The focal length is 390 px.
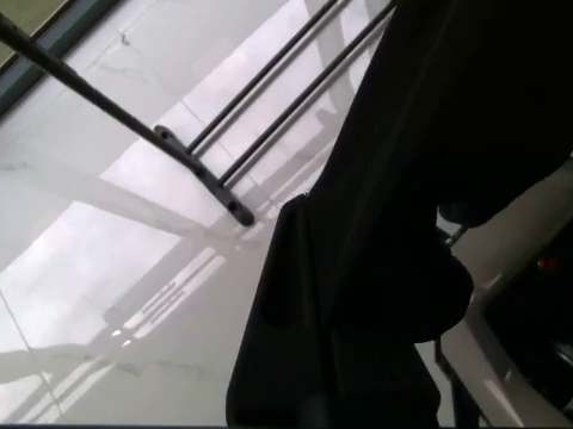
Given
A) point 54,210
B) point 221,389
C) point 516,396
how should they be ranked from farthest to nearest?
point 54,210 > point 221,389 > point 516,396

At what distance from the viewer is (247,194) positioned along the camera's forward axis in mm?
971

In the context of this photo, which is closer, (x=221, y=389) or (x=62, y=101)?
(x=221, y=389)

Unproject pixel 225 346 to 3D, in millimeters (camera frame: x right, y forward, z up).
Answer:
(-143, 894, -307)

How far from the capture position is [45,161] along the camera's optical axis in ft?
3.66

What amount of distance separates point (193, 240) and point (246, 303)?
0.21 metres

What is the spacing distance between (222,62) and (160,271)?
1.959ft

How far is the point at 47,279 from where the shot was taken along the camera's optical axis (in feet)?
3.34

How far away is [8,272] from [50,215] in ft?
0.64

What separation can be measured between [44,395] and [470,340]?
989 mm

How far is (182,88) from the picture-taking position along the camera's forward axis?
1083mm

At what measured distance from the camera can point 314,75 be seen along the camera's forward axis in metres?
1.01

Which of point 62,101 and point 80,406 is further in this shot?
point 62,101

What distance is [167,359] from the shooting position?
909 millimetres

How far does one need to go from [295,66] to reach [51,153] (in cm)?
75.5

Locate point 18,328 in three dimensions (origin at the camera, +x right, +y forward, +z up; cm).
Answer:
(-71.5, 99.9, -30.5)

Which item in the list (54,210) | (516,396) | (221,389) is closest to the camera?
(516,396)

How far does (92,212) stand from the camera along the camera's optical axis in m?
1.04

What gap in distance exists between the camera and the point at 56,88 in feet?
3.86

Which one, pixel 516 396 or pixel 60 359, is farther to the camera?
pixel 60 359

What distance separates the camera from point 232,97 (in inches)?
41.18

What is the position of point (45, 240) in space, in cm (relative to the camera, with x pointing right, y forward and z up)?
(-66.9, 104.8, -7.1)

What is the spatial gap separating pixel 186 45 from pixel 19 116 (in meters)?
0.58
